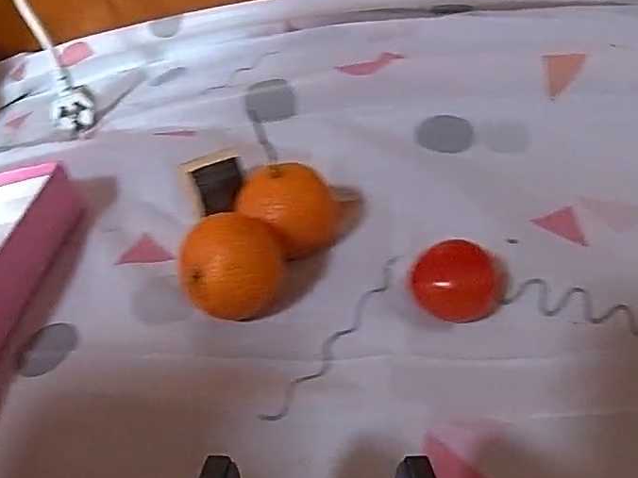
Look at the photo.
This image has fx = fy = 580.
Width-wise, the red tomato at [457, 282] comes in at 3.1 centimetres.
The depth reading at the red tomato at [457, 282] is 18.8 centimetres.
